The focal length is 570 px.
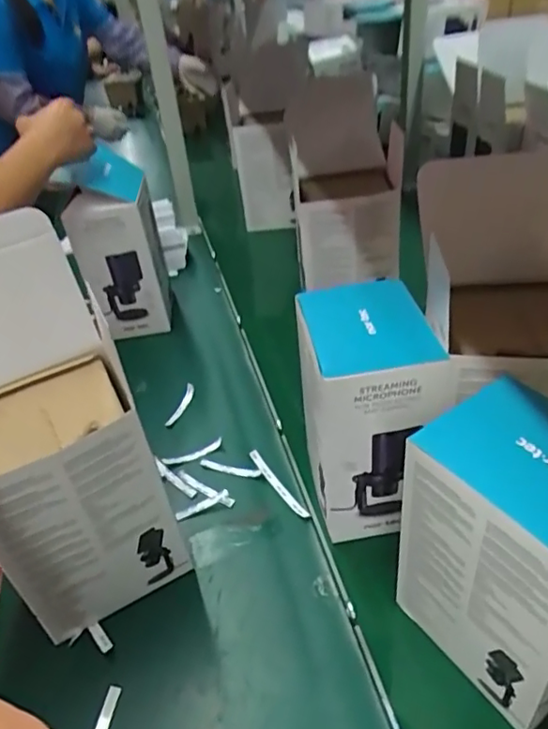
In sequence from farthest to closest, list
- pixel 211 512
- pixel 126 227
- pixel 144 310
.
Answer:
pixel 144 310, pixel 126 227, pixel 211 512

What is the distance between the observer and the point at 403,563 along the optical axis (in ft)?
1.74

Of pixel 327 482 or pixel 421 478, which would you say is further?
pixel 327 482

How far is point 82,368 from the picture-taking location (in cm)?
53.0

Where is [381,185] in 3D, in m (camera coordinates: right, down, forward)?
(0.162, -0.270, 0.852)

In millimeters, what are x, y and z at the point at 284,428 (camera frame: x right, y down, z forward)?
(15, 91, 804)

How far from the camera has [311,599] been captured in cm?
56.9

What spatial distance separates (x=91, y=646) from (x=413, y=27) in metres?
1.46

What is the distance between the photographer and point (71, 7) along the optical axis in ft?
5.00

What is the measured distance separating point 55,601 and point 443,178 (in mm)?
589

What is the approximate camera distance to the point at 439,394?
0.51m

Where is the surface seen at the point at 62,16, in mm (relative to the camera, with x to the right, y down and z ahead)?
(-575, -947, 1539)

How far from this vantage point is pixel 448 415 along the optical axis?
437 mm

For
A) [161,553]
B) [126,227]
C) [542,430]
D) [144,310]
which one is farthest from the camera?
[144,310]

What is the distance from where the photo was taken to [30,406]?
1.615 feet

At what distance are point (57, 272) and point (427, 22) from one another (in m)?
1.15

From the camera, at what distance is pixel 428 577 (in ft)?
1.60

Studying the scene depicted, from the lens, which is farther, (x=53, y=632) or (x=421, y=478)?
(x=53, y=632)

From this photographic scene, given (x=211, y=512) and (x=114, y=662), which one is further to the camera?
(x=211, y=512)

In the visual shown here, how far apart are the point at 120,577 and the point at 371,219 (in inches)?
22.66

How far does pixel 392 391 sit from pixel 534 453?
137mm

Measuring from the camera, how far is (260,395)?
838mm

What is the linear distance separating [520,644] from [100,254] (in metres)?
0.75
